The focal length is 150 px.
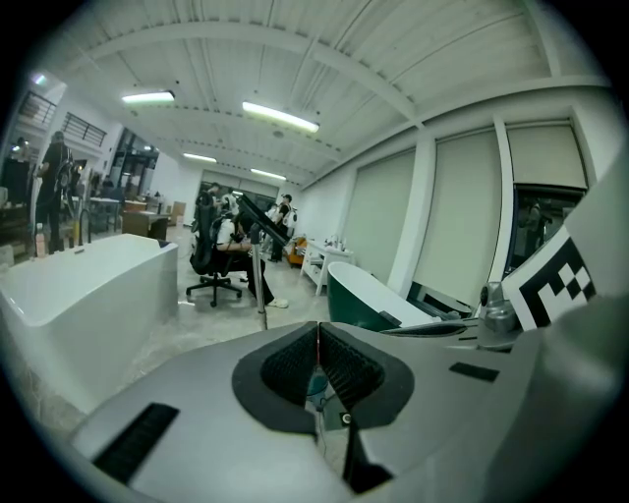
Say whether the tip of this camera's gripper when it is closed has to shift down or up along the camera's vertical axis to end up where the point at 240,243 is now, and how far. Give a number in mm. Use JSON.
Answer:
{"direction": "up", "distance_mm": 114}

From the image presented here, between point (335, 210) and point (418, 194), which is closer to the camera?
point (418, 194)

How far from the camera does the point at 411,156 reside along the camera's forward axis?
5.864 ft

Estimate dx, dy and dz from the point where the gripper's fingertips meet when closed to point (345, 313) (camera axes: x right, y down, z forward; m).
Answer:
(0.260, 0.549, 1.185)

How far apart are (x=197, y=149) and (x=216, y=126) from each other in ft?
6.318

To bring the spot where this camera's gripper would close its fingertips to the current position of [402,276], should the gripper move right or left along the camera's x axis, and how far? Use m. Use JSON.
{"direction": "right", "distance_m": 0.963}

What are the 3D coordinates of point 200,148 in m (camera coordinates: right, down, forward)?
(-3.730, -3.247, 3.524)

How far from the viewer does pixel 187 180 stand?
420.0 centimetres

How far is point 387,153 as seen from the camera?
7.006 feet

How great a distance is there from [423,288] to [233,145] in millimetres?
5573

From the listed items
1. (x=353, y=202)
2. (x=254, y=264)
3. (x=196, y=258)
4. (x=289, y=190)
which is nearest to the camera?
(x=254, y=264)

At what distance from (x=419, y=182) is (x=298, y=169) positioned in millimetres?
4190

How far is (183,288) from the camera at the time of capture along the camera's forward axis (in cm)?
140.6

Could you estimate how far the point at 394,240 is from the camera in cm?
193.6

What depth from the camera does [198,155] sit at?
357.0 centimetres

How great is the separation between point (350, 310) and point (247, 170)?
18.338 ft

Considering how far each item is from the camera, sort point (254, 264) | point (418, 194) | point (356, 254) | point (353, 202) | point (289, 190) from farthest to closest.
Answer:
point (289, 190)
point (353, 202)
point (356, 254)
point (418, 194)
point (254, 264)

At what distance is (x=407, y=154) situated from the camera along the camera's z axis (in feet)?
6.094

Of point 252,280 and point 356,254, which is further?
point 356,254

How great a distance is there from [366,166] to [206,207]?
291.7 cm

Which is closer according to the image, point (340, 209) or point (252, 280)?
point (252, 280)

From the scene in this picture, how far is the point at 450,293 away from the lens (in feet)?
3.772

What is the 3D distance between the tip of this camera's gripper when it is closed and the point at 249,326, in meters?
1.460

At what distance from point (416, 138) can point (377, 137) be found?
0.707m

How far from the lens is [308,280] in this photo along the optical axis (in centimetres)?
297.9

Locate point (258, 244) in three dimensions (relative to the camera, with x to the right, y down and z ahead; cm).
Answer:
(-23.3, -2.0, 57.7)

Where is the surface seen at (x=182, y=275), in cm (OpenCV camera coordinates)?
(-189.0, 37.6, 165.6)
